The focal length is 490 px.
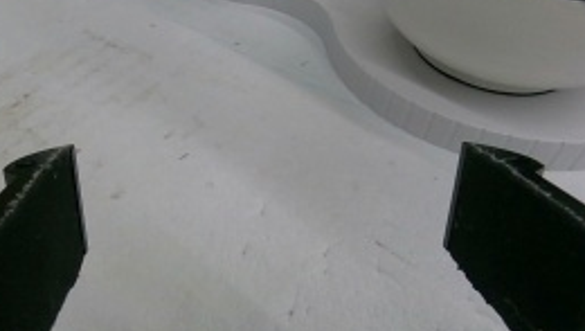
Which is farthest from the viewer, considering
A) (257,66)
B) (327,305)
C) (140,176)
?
(257,66)

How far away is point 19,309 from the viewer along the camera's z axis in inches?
2.91

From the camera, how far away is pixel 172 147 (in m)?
0.203

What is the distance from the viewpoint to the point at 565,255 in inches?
3.25

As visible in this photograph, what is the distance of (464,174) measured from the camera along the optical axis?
10.9 centimetres

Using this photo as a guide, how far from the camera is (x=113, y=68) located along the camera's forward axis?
0.238 meters

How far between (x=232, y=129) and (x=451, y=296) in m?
0.109

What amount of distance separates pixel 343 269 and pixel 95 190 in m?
0.098

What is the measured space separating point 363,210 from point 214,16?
15.3 centimetres

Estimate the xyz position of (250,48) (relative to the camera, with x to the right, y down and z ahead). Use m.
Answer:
(-0.023, -0.061, 0.261)

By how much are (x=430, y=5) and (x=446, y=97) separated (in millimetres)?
43

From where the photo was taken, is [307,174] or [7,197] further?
[307,174]

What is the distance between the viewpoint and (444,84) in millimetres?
228

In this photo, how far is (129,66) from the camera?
0.240m

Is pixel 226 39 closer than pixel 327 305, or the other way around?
pixel 327 305

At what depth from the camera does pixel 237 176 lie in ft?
0.639

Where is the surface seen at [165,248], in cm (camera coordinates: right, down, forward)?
(-4.5, 2.9, 16.7)

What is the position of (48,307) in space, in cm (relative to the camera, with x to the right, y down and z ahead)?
(-4.6, 2.6, 8.5)

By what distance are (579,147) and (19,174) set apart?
0.207 meters

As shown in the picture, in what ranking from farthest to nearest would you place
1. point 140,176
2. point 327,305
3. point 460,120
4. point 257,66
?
1. point 257,66
2. point 460,120
3. point 140,176
4. point 327,305

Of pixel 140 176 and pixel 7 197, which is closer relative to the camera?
pixel 7 197

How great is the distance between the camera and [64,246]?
9.4 cm

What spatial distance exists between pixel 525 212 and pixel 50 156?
90 millimetres
